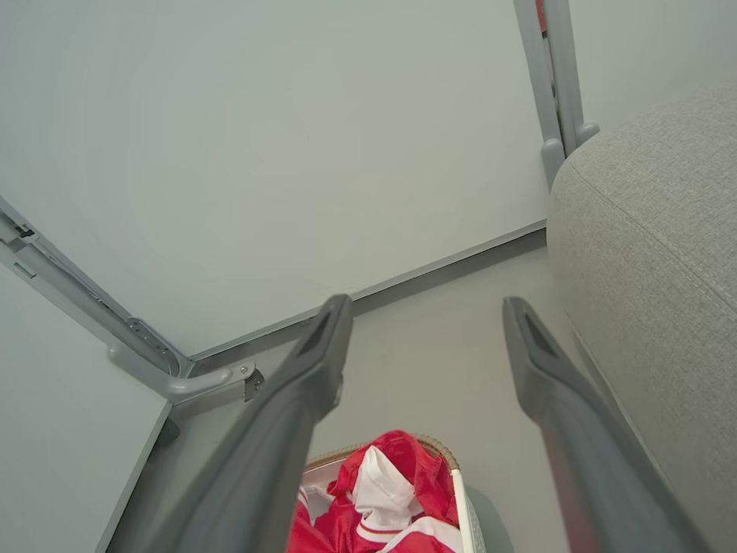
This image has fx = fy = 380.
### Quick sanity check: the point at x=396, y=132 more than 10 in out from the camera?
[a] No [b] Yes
[b] Yes

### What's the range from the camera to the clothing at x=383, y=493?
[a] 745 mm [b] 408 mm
[b] 408 mm

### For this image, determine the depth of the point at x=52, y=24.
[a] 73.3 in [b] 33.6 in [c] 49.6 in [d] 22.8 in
[d] 22.8 in

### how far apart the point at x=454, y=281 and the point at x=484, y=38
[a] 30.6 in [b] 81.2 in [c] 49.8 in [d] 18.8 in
[d] 18.8 in

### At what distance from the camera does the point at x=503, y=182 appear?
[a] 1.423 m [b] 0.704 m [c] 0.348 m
[b] 0.704 m

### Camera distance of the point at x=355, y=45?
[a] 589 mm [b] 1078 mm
[a] 589 mm

